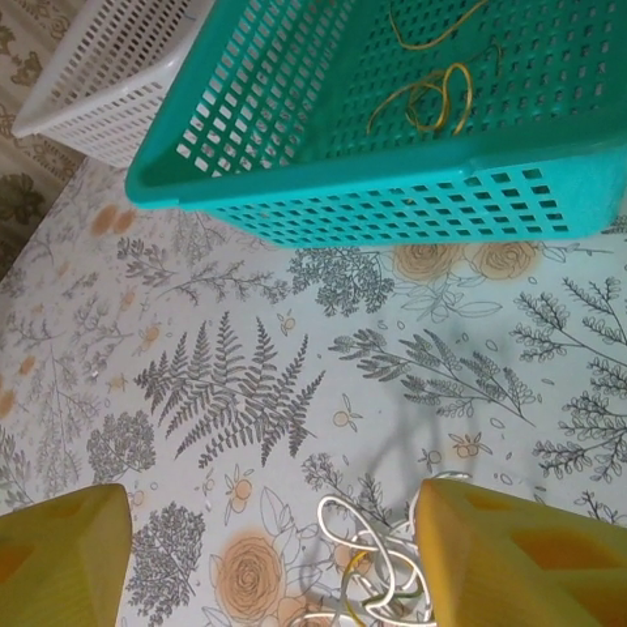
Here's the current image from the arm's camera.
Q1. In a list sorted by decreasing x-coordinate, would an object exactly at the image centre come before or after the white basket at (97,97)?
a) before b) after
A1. a

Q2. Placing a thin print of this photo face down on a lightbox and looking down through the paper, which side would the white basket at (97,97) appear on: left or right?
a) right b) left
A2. a

